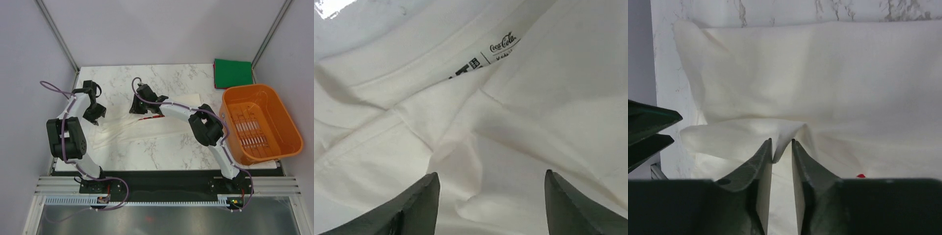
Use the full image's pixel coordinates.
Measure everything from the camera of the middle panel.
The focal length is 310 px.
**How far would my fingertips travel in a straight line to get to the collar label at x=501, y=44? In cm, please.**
It measures 7.4 centimeters.

